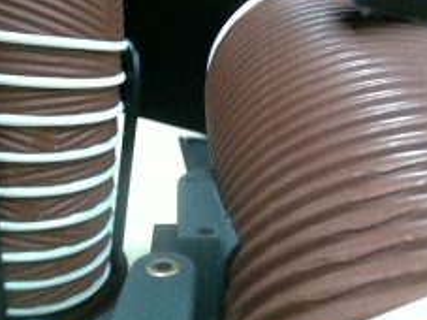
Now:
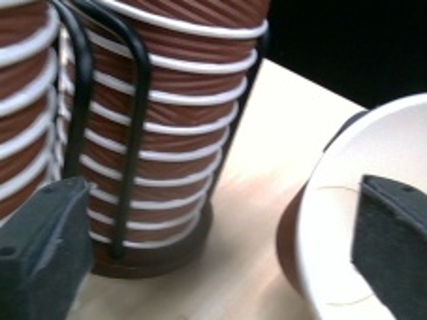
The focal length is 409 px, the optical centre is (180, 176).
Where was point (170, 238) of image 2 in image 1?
[71, 297]
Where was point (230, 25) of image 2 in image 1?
[76, 36]
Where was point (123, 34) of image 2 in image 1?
out of view
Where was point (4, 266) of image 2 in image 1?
on the gripper
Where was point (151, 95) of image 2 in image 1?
out of view
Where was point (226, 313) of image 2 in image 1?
out of view
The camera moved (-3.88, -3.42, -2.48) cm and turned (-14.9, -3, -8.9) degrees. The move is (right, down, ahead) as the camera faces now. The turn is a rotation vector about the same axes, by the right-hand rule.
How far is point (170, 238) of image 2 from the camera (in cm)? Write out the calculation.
In image 1: (71, 297)
Lens distortion: small
Without the rotation = (71, 297) rotated by (14.9, 3, 8.9) degrees = (89, 171)
Disparity in x = 89 − 170 = -81 px
Pixels from centre = 89 − 180 = -91 px
Depth = (focal length × move right − pixels from centre × move ahead) / disparity = (409 × (-3.88) − (-91) × (-2.48)) / (-81) = (-1586.92 − 225.68) / (-81) = -1812.6 / (-81) = 22.4 cm
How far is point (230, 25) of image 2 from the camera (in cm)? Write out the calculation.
In image 1: (76, 36)
Lens distortion: small
Without the rotation = (76, 36) rotated by (14.9, 3, 8.9) degrees = (120, -110)
Disparity in y = -110 − 25 = -135 px
Pixels from centre = -110 − 176 = -286 px
Depth = (focal length × move down − pixels from centre × move ahead) / disparity = (409 × (-3.42) − (-286) × (-2.48)) / (-135) = (-1398.78 − 709.28) / (-135) = -2108.06 / (-135) = 15.6 cm
